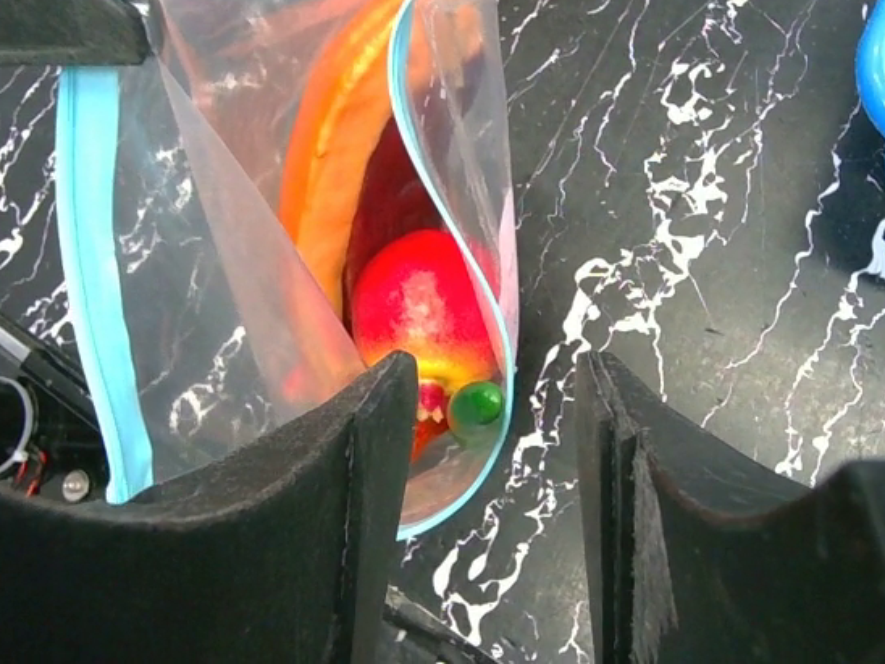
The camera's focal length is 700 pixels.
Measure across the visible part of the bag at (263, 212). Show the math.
True size ~ 15.0 cm
Edge pixels: (59, 207), (513, 219)
Size in pixels = sqrt((513 - 59)**2 + (219 - 207)**2) = 454 px
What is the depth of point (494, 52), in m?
0.241
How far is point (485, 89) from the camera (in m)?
0.244
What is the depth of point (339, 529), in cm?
8.0
